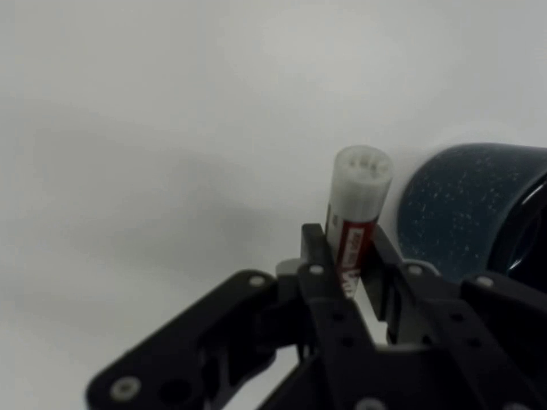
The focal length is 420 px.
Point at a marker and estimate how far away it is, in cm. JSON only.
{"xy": [363, 164], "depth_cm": 13.4}
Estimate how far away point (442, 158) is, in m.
0.249
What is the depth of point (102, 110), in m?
0.226
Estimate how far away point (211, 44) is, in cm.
22.6
